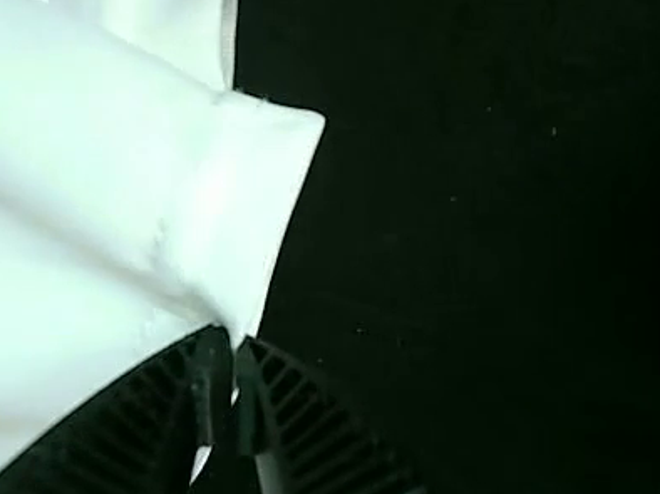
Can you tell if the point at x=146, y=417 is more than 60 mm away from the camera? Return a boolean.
true
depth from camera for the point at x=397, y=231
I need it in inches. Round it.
8 in
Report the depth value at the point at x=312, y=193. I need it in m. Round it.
0.20 m
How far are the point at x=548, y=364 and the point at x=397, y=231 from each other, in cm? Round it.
6 cm
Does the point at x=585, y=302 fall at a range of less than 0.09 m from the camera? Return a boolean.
false
